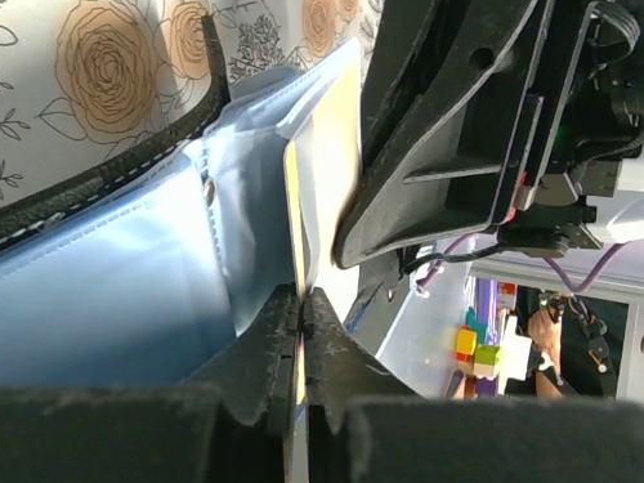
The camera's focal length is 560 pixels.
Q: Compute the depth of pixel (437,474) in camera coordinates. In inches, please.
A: 1.2 in from the camera.
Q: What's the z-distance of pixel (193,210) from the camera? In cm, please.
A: About 12.8 cm.
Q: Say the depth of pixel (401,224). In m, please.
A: Depth: 0.187 m.
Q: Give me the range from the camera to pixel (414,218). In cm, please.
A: About 19.4 cm.
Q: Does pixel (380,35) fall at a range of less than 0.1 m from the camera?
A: nope
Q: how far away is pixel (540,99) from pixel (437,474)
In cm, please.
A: Looks like 18.8 cm.
